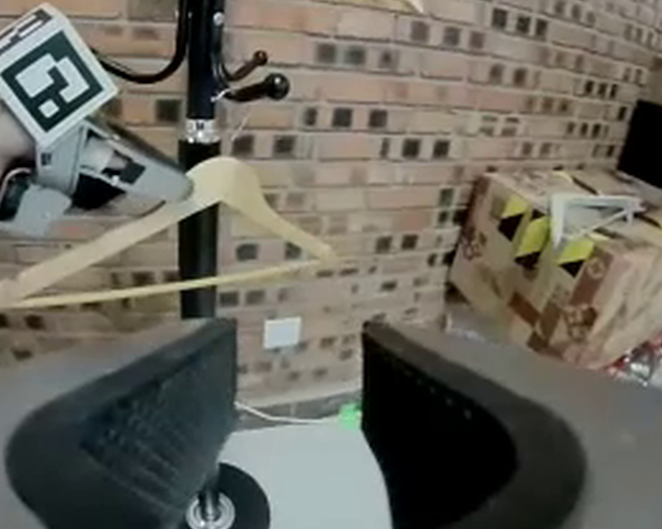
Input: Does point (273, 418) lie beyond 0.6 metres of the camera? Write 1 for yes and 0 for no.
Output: 1
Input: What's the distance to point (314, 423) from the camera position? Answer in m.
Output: 1.200 metres
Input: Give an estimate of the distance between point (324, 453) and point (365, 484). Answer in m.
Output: 0.139 metres
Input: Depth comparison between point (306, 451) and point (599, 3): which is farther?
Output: point (306, 451)
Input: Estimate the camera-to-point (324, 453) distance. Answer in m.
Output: 1.127 metres
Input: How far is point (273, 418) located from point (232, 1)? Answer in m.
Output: 1.052 metres
